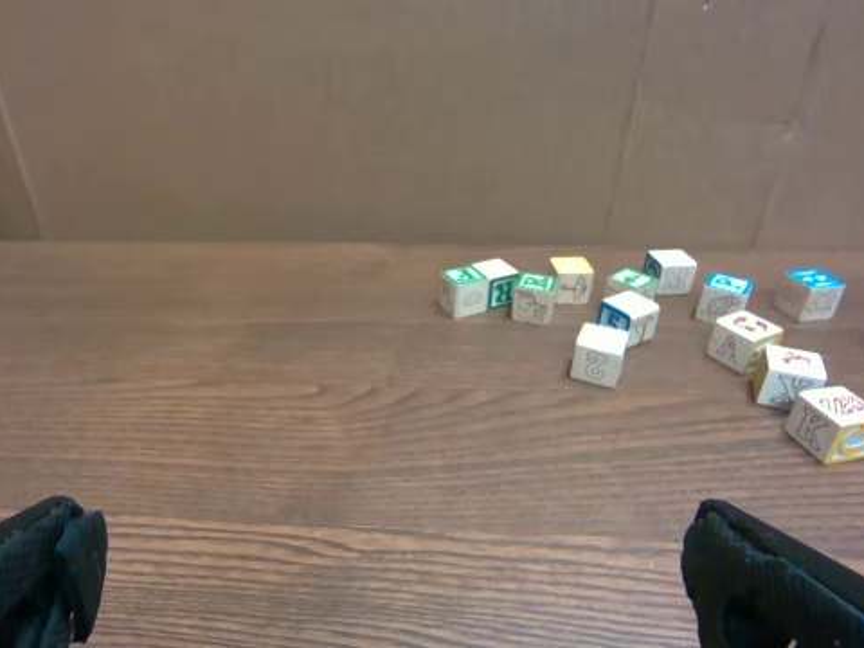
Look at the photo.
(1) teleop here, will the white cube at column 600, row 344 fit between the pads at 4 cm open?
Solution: yes
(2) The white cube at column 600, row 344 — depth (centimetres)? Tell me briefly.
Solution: I'd say 38.4 cm.
